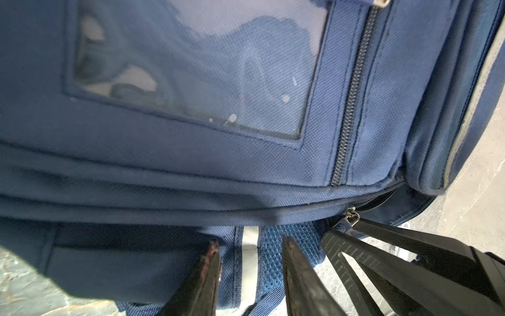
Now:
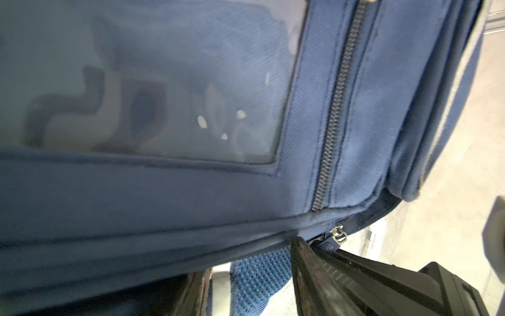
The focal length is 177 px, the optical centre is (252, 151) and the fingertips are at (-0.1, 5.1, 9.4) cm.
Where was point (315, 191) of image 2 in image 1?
[334, 167]
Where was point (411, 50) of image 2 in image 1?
[422, 46]
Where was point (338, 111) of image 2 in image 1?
[354, 99]
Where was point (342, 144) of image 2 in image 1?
[358, 128]
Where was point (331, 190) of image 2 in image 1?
[348, 169]
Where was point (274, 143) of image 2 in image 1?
[300, 123]
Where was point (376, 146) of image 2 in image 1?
[390, 131]
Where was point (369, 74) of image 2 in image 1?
[382, 68]
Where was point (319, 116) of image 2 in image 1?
[337, 102]
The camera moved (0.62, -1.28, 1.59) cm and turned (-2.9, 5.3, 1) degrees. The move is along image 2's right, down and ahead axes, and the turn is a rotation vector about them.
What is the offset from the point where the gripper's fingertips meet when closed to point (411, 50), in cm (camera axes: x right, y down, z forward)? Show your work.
Same point in image 1: (422, 46)
Lens distortion: small, but non-square pixels can throw off triangulation
Estimated depth ≈ 8.0 cm
Right of the camera ≈ 7.2 cm
Down from the camera ≈ -4.3 cm
Offset = (right, down, depth) − fingertips = (7.2, -4.3, 8.0) − (-0.1, 5.1, 9.4) = (7.3, -9.4, -1.4) cm
Between the fingers? no
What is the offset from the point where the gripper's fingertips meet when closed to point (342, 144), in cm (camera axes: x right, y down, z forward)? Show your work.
Same point in image 1: (358, 128)
Lens distortion: small, but non-square pixels can throw off triangulation
Estimated depth ≈ 8.5 cm
Right of the camera = (x − centre x) × depth ÷ focal length = (342 − 252) × 8.5 ÷ 177 = 4.3 cm
Down from the camera = (y − centre y) × depth ÷ focal length = (144 − 151) × 8.5 ÷ 177 = -0.3 cm
Offset = (right, down, depth) − fingertips = (4.3, -0.3, 8.5) − (-0.1, 5.1, 9.4) = (4.4, -5.4, -0.9) cm
Between the fingers? no
